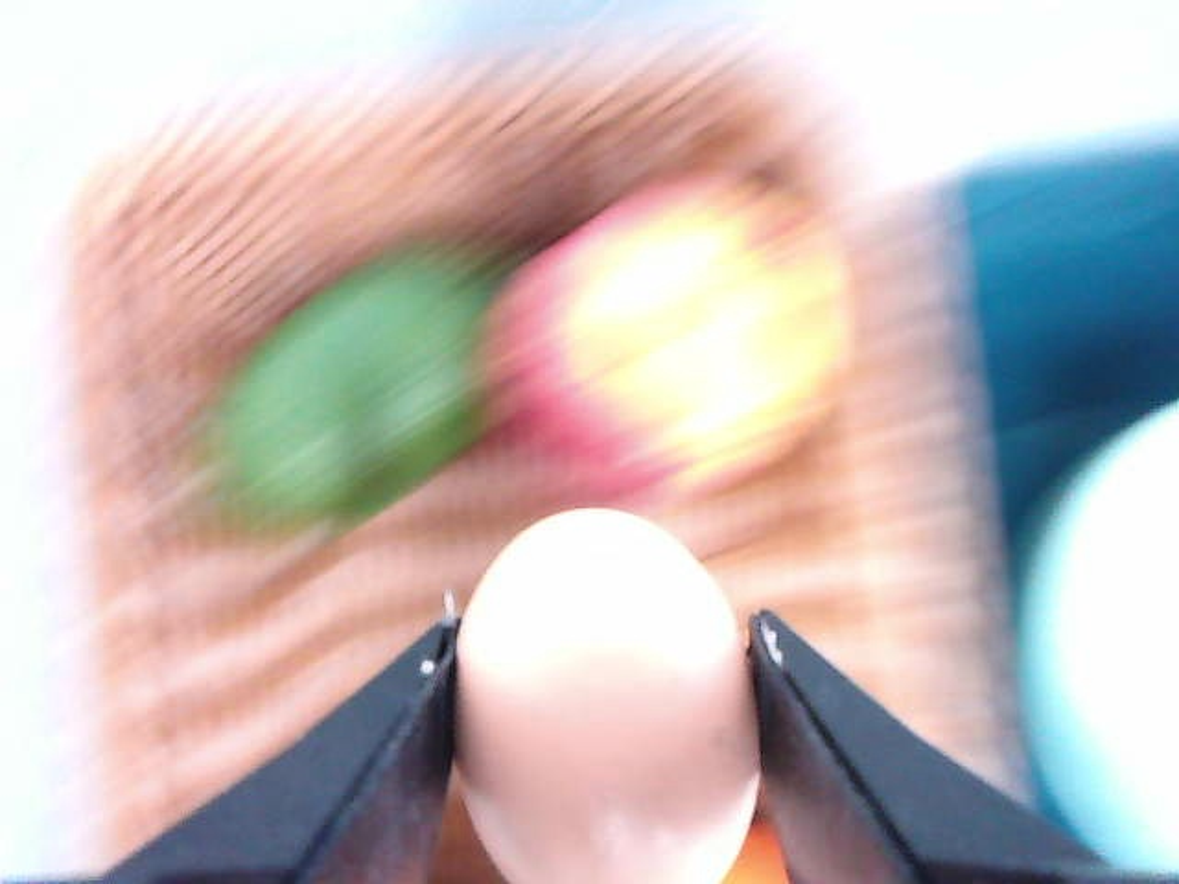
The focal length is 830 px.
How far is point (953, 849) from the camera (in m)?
0.071
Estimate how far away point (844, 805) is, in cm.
8.4
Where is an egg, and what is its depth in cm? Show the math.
Pixel: (608, 737)
Edge pixels: (457, 697), (752, 697)
Size in the image = 752 − 457 = 295 px
Real size ≈ 3.8 cm
Distance from the camera = focal length × real size ÷ size in the image = 830 × 3.8 ÷ 295 = 10.7 cm
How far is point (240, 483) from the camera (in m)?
0.196
